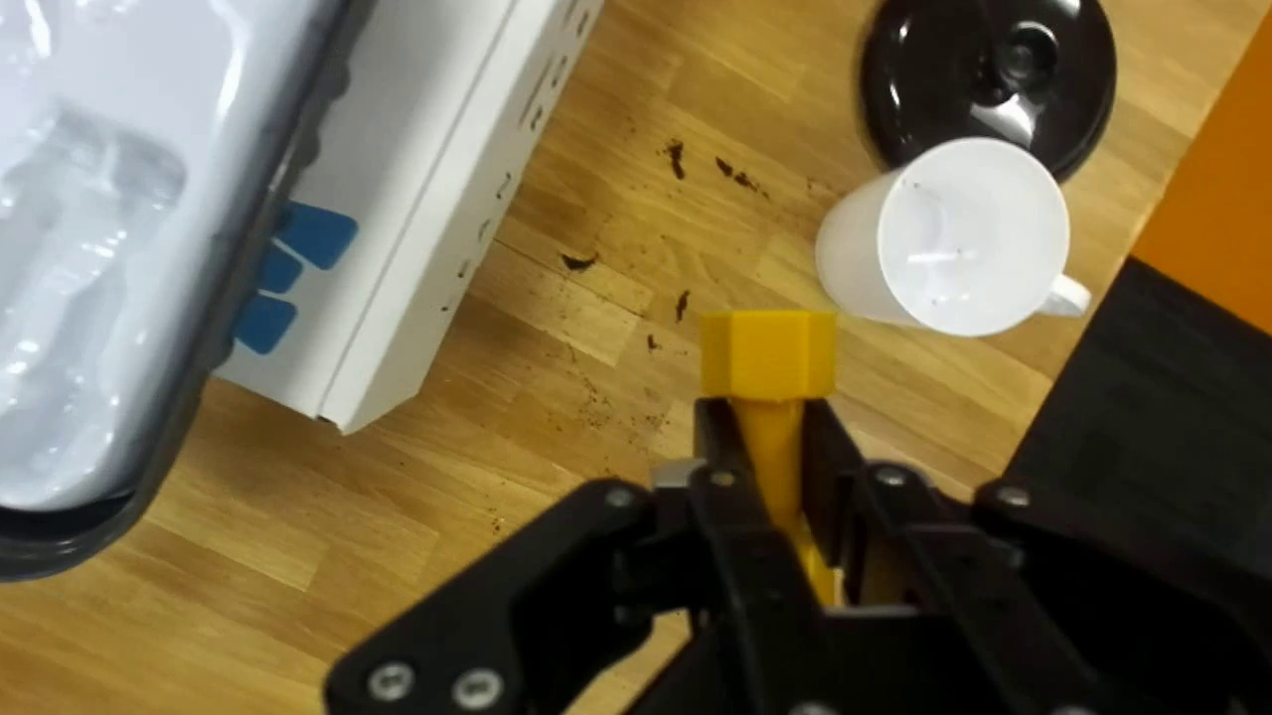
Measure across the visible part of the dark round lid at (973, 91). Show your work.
Real size ~ 11.7 cm
Edge pixels: (858, 91), (1115, 91)
Size in pixels = 1115 - 858 = 257 px
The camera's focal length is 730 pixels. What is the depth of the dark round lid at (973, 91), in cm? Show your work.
Depth = focal length * real size / size in pixels = 730 * 11.7 / 257 = 33.2 cm
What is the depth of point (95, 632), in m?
0.34
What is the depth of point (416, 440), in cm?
34.4
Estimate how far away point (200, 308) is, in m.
0.19
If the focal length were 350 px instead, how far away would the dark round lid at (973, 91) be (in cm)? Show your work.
Depth = focal length * real size / size in pixels = 350 * 11.7 / 257 = 15.9 cm
